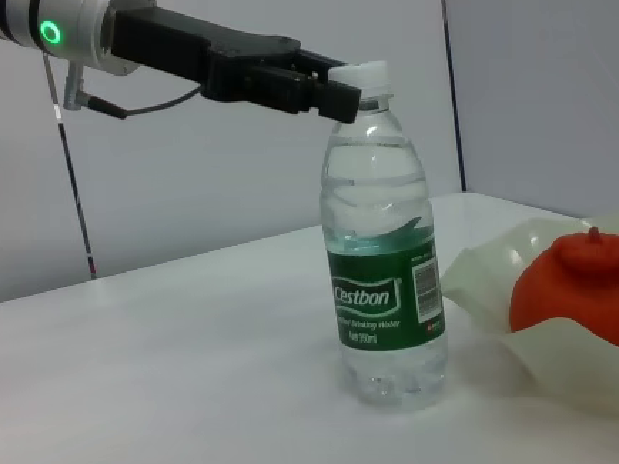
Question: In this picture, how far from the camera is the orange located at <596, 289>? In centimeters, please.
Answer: 47.1 cm

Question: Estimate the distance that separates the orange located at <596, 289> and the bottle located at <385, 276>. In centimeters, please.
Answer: 11.9 cm

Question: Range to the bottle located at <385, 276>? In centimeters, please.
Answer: 44.7 cm

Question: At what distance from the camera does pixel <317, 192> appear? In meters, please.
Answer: 0.909 m

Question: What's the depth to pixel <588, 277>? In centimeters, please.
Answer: 47.6 cm

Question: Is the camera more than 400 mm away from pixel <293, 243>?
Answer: yes

